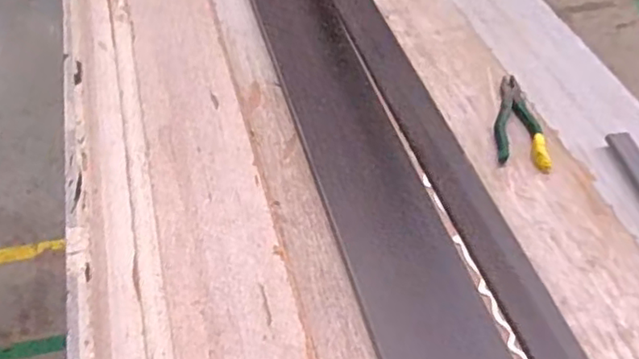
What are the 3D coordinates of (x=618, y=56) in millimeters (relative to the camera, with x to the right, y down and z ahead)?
(1110, -458, 2474)

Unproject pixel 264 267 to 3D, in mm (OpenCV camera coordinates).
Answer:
(-71, 113, 796)

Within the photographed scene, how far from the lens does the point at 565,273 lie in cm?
81.5

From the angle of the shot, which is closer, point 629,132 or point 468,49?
point 629,132

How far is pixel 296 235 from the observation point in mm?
838

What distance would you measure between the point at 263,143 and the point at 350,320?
1.061ft

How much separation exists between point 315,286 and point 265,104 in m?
0.352

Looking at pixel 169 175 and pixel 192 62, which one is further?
pixel 192 62

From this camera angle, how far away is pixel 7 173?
189.3 cm

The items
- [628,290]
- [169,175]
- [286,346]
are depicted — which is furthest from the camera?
[169,175]

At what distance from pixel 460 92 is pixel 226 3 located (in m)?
0.481

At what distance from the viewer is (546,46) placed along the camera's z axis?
1140mm

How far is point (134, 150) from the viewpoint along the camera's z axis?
92.3cm

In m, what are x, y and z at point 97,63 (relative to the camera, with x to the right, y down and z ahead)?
(-0.384, -0.200, 1.051)

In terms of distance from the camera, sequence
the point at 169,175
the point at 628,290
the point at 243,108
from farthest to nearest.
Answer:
the point at 243,108 > the point at 169,175 > the point at 628,290

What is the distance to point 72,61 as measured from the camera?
39.89 inches

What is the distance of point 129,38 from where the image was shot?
1.125m

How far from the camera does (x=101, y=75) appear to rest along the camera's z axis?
3.382 feet

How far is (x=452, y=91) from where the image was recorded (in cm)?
104.7

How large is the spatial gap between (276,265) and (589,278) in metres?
0.390

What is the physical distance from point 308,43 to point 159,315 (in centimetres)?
56.5

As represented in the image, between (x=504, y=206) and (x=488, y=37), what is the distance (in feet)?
1.346
